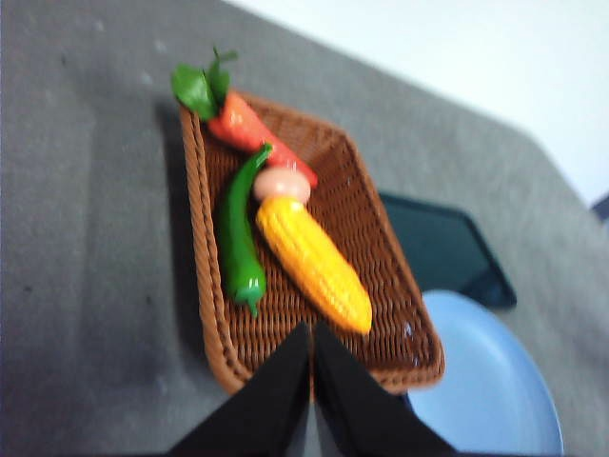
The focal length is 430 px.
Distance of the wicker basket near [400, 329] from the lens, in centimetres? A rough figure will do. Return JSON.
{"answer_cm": 37}
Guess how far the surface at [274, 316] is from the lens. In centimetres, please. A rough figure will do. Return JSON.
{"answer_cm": 36}
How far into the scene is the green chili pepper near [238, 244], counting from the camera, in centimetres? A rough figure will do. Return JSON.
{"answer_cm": 34}
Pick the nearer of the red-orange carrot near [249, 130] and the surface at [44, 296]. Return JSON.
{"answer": "surface at [44, 296]"}
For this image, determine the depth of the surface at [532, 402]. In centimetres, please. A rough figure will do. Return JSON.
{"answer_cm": 46}
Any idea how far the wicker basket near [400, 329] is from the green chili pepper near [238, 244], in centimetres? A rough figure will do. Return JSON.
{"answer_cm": 16}
